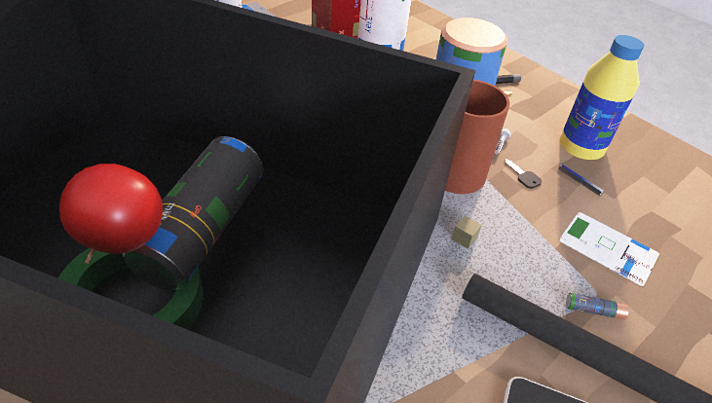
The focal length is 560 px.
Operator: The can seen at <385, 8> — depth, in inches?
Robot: roughly 25.9 inches
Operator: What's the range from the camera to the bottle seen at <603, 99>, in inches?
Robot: roughly 23.3 inches
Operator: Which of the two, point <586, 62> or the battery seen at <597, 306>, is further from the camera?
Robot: point <586, 62>
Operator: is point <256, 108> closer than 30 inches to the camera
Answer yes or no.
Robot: yes
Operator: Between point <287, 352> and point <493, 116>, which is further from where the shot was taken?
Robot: point <493, 116>
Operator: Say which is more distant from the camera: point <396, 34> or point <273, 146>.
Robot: point <396, 34>
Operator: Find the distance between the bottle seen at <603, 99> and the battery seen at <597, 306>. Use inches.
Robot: roughly 9.3 inches
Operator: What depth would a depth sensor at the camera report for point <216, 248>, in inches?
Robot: roughly 19.9 inches
